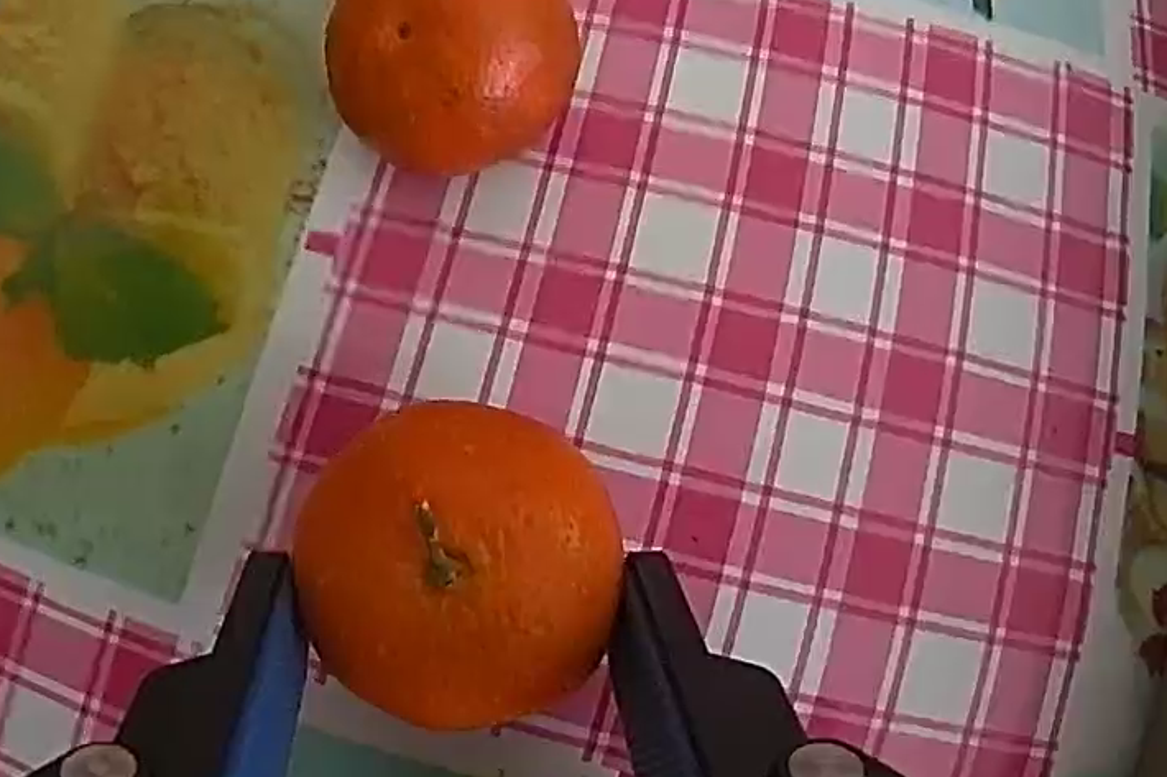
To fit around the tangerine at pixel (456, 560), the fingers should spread 4 cm.
